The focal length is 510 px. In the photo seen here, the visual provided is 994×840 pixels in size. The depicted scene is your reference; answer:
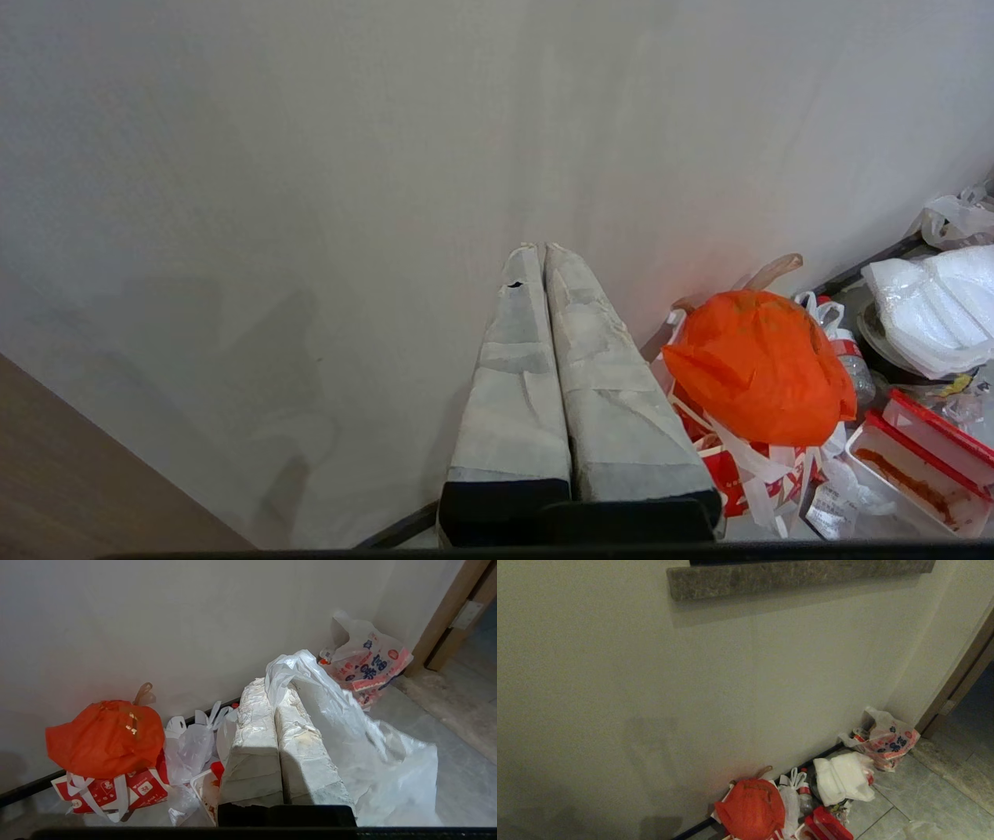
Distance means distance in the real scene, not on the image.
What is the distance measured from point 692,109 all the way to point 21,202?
1.502 feet

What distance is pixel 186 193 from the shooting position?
0.276m

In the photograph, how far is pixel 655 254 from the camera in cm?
57.0

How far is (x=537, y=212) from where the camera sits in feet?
1.400

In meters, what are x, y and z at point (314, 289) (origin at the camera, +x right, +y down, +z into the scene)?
(-0.130, 0.006, 0.361)

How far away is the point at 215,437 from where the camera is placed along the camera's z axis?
40.5cm

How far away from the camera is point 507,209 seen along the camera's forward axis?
407 mm

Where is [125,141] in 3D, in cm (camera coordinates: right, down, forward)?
(-18.0, -6.7, 24.6)

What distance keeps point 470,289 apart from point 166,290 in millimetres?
227

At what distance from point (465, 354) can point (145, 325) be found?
0.271 meters

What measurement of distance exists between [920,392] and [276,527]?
0.951m

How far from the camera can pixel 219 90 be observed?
0.830 feet

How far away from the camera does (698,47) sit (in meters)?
0.398

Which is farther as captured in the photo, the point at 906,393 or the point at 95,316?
the point at 906,393

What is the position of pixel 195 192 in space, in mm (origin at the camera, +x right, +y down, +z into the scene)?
(-165, -48, 277)

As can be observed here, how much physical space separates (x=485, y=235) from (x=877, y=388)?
0.795 meters

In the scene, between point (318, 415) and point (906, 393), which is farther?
point (906, 393)

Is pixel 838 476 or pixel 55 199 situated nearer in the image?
pixel 55 199

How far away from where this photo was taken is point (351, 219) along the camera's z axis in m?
0.340

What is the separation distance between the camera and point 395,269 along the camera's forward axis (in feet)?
1.271

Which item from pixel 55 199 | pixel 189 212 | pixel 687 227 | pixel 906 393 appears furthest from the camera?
pixel 906 393

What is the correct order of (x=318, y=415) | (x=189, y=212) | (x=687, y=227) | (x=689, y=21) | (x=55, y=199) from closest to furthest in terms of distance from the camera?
(x=55, y=199) < (x=189, y=212) < (x=689, y=21) < (x=318, y=415) < (x=687, y=227)

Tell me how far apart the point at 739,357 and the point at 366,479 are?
431 millimetres
